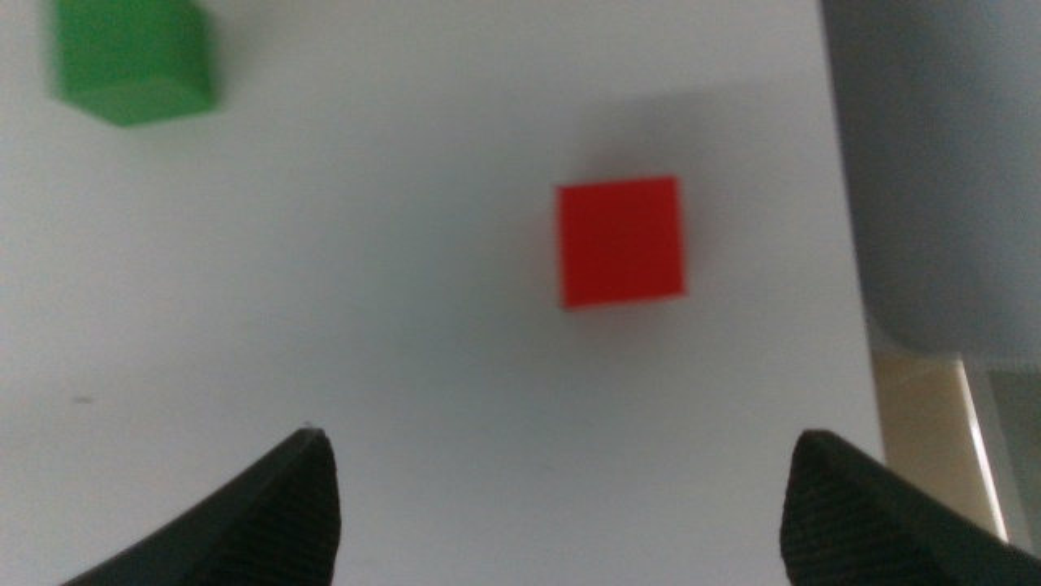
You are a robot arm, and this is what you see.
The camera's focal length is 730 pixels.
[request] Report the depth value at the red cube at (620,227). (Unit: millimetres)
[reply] Looks like 296 millimetres.
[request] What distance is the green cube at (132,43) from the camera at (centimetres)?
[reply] That's 30.2 centimetres.
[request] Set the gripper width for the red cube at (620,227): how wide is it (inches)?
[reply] I'd say 1.9 inches.
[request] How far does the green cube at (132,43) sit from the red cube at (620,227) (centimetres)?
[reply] 21.2 centimetres
